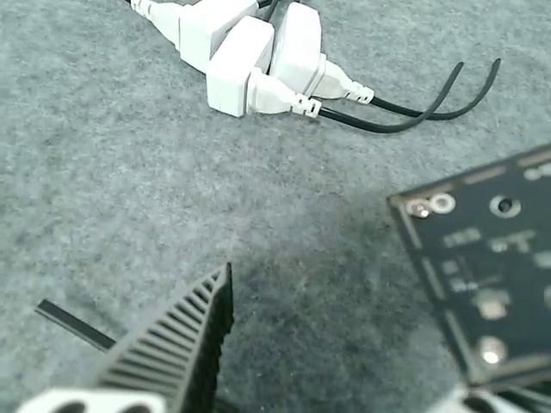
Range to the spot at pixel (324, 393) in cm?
Around 14.2 cm.
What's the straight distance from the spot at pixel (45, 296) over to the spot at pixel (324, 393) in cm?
Around 10.4 cm.
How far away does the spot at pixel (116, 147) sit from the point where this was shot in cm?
Around 15.2 cm.
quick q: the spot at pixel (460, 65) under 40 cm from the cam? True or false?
True.
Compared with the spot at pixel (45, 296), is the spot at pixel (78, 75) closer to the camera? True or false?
False.
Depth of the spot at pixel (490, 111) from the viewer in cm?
Around 18.5 cm.
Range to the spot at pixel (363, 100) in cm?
Around 17.3 cm.
